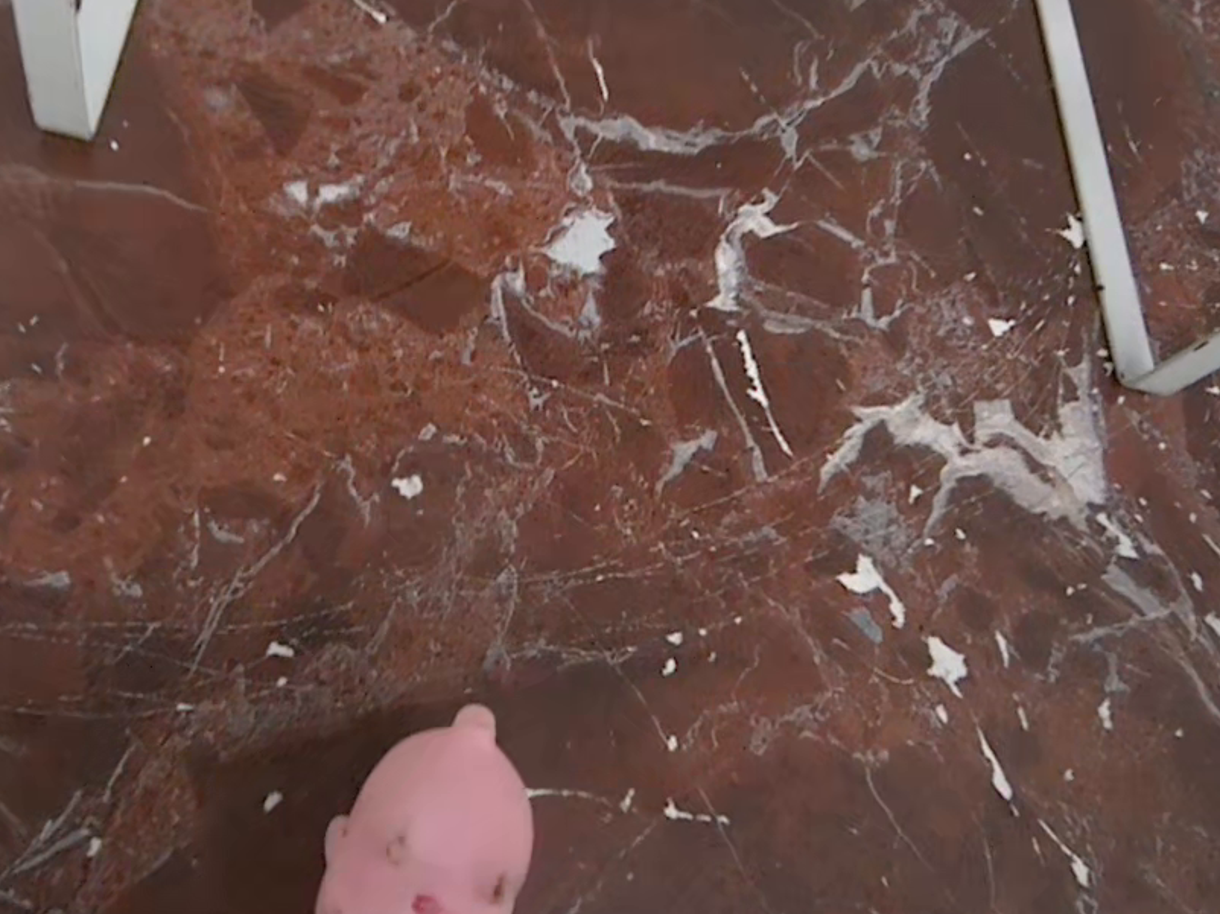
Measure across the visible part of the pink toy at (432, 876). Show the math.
Physical size ≈ 3.1 cm
Edge pixels: (325, 848), (514, 898)
Apparent size = √((514 − 325)² + (898 − 848)²) = 196 px
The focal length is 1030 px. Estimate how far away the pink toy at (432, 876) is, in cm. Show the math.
Distance from the camera = focal length × physical size ÷ apparent size = 1030 × 3.1 ÷ 196 = 16.3 cm
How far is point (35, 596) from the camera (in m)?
0.192
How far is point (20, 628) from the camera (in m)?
0.190
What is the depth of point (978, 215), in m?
0.295
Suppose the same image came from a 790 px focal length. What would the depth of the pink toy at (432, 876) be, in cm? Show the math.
Distance from the camera = focal length × physical size ÷ apparent size = 790 × 3.1 ÷ 196 = 12.5 cm
